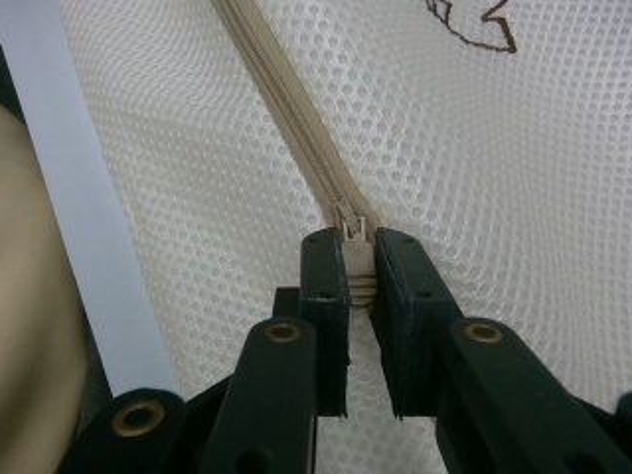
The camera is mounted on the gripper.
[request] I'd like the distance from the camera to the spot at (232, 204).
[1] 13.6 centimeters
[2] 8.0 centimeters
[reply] 1
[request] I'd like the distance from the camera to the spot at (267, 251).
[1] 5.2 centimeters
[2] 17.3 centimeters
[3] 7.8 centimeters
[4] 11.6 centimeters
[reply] 4
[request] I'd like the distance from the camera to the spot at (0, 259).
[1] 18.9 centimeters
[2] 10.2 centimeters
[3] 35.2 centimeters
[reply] 1
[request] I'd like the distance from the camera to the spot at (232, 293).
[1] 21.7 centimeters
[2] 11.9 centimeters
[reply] 2
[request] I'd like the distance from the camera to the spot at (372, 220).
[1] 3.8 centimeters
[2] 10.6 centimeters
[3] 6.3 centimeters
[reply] 2
